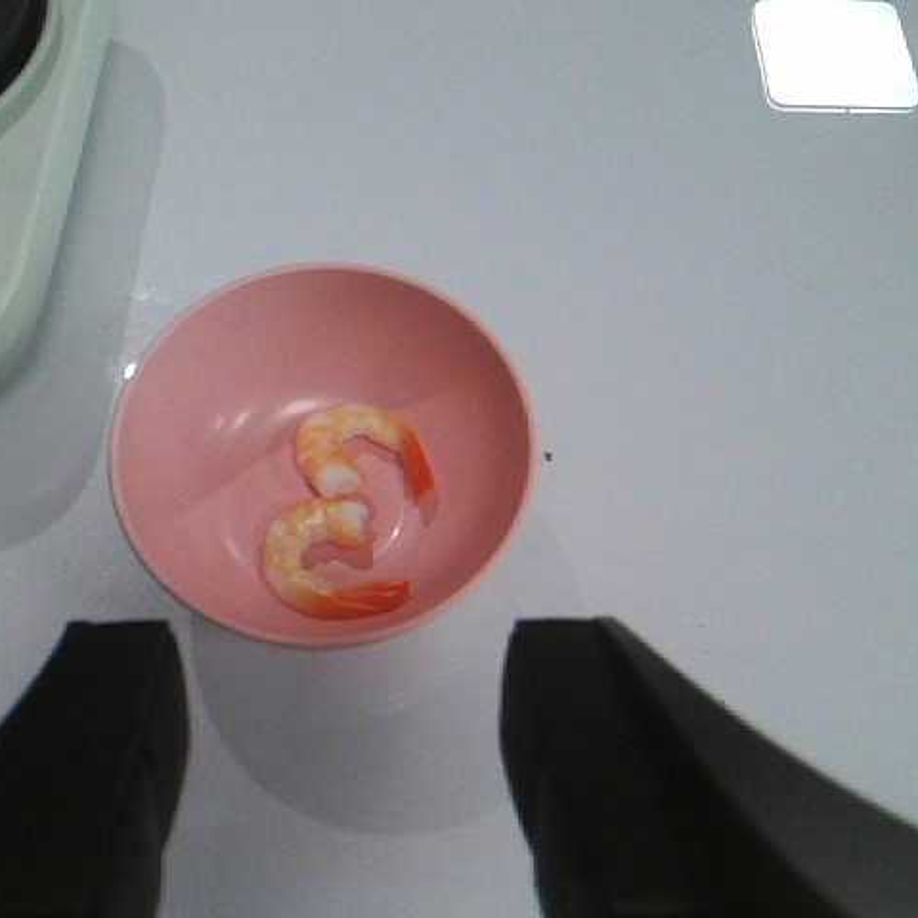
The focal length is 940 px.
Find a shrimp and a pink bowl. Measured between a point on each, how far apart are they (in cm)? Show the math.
Shrimp: pixel (337, 521), depth: about 32.8 cm
Pink bowl: pixel (299, 339), depth: about 33.9 cm
Gap in the image plane: about 6.6 cm
Depth gap = 33.9 - 32.8 = 1.1 cm
Total distance = sqrt(gap in the image plane^2 + depth gap^2) = sqrt(6.6^2 + 1.1^2) = 6.7 cm
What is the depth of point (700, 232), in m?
0.401
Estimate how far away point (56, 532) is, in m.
0.350
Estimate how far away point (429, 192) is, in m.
0.418
